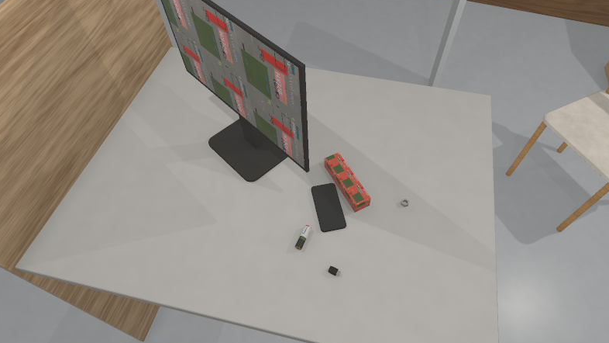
- Quick check: how far is the battery seen at 303,237 from the monitor seen at 242,82?
A. 0.076 m
B. 0.233 m
C. 0.133 m
D. 0.409 m
- D. 0.409 m
- For the log: distance between the box seen at 347,182 and the phone seen at 328,207?
A. 0.042 m
B. 0.086 m
- B. 0.086 m
- Pixel 377,161 to pixel 342,132, how far?
A. 0.308 m
B. 0.152 m
- B. 0.152 m
